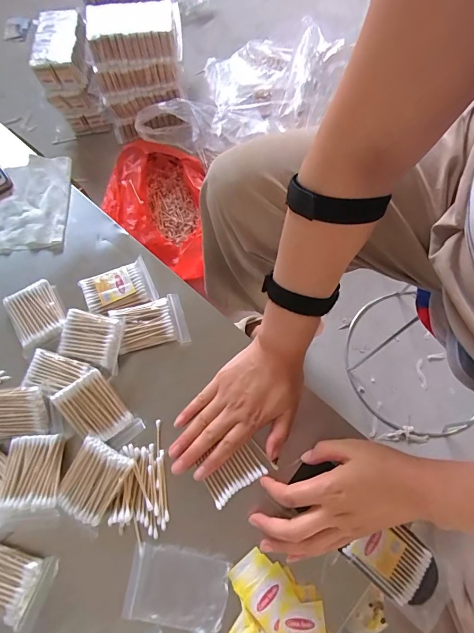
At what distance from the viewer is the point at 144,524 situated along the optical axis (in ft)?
1.306

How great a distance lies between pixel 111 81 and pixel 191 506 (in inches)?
39.20

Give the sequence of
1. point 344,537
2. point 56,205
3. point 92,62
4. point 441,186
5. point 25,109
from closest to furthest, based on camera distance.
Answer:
point 344,537 → point 441,186 → point 56,205 → point 92,62 → point 25,109

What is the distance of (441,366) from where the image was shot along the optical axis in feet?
2.881

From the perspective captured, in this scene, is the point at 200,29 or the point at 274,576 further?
the point at 200,29

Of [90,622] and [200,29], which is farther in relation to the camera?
[200,29]

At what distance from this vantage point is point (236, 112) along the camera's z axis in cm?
92.1

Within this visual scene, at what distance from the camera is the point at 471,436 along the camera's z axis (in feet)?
2.696

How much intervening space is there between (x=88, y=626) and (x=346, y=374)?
67.2 centimetres

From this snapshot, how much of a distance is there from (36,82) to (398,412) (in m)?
1.240

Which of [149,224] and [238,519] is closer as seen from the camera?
[238,519]

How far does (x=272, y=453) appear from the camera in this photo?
408mm

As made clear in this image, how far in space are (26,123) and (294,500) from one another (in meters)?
1.288

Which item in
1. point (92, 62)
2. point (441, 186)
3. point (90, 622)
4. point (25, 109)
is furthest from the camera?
point (25, 109)

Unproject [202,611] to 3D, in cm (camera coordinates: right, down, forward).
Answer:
(-3.3, 28.6, 36.9)

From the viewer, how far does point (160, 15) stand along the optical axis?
3.187 ft

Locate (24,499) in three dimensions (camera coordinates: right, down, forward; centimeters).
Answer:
(-21.0, 18.2, 38.1)

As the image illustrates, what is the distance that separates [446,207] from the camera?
395 millimetres

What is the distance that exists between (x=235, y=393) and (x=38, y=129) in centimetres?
113.0

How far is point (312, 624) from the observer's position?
0.367 m

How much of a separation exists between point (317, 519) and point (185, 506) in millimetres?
148

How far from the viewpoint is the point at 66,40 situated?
94.7cm

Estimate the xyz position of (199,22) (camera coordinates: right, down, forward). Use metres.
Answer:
(-0.123, -0.973, 1.240)
